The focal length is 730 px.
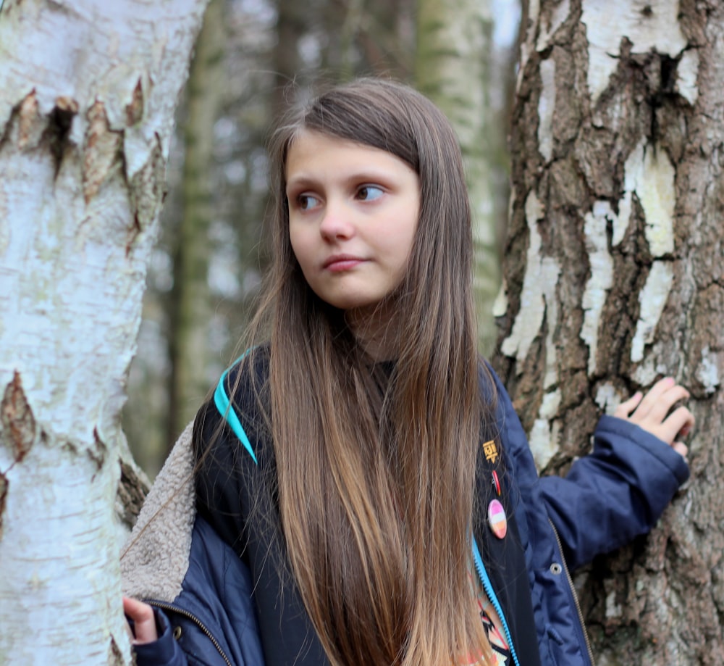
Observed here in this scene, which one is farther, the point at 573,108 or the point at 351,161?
the point at 573,108

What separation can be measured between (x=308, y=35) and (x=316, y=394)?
24.1 ft

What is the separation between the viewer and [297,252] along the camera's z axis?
5.90 feet

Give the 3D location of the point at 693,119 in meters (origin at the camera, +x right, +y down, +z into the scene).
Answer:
(0.98, -0.63, 2.17)

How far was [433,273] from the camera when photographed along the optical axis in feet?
6.11

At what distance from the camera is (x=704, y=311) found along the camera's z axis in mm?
2146

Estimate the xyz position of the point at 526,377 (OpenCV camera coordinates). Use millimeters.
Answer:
(540, 147, 2402)

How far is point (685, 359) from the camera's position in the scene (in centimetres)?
216

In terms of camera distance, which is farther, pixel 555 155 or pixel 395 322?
pixel 555 155

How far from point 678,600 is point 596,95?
152 centimetres

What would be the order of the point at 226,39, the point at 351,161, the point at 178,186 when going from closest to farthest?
the point at 351,161
the point at 226,39
the point at 178,186

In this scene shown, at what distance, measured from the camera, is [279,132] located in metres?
1.96

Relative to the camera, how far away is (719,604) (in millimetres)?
2098

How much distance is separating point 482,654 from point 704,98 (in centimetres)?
167

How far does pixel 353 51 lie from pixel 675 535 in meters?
6.77

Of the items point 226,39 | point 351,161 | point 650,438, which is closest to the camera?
point 351,161

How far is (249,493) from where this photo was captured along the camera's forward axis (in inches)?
64.9

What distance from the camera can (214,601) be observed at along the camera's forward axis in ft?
5.18

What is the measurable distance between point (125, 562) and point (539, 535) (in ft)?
3.61

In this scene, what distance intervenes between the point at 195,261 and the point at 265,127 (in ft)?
5.55

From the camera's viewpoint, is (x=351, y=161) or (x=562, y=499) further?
(x=562, y=499)

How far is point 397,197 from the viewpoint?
1.77m

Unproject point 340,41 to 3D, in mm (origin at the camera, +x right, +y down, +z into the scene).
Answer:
(-192, -2614, 6582)
